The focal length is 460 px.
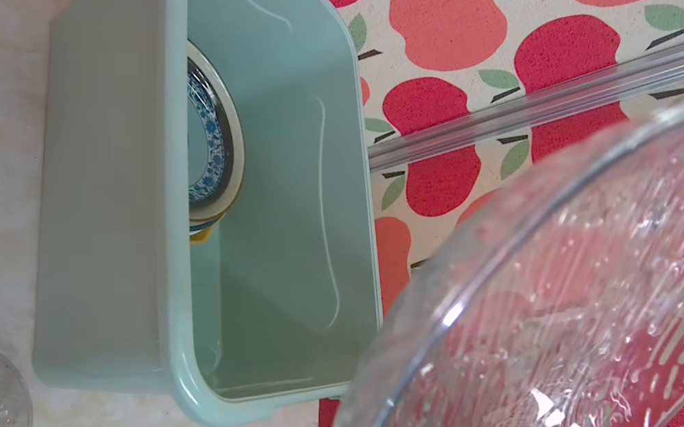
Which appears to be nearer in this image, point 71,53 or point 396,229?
point 71,53

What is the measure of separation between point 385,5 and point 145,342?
50.3 centimetres

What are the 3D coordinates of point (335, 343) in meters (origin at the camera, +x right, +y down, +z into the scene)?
(-0.007, 0.121, 0.446)

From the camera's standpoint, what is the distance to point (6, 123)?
0.36 metres

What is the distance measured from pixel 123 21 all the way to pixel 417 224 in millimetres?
541

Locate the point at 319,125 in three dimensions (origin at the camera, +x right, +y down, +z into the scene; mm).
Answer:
(-26, -88, 516)

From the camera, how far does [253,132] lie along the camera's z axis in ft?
1.82

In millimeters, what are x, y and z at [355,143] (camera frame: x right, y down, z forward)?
(13, -66, 491)

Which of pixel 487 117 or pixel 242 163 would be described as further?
pixel 487 117

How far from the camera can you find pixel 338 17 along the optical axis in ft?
1.64

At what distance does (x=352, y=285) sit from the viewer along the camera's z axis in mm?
456

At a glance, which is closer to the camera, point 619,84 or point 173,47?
point 173,47

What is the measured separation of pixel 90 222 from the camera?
0.31 metres

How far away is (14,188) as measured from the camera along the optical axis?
1.169ft

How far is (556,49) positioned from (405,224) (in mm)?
317

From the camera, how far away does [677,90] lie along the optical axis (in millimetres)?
658

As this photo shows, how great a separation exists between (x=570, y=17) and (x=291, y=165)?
0.41 meters

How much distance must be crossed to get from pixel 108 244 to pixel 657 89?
2.339 feet

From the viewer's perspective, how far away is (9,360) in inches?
12.63

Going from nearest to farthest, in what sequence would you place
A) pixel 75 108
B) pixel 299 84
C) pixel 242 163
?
1. pixel 75 108
2. pixel 242 163
3. pixel 299 84

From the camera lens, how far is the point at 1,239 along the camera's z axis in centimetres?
33.9

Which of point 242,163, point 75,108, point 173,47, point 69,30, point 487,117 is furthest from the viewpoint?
point 487,117

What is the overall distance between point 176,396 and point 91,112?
21.8 cm
